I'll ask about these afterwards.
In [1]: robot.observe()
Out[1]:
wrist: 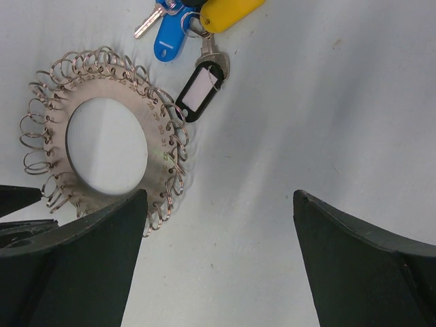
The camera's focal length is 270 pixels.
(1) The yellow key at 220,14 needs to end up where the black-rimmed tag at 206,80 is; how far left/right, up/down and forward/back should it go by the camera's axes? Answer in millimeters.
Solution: left by 10 millimeters, down by 38 millimeters and forward by 19 millimeters
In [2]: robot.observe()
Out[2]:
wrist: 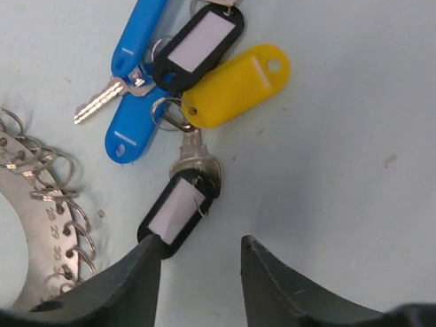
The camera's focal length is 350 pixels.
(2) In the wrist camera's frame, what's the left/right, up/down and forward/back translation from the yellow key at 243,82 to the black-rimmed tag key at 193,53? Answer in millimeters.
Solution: left by 21 millimeters, up by 12 millimeters and back by 1 millimeter
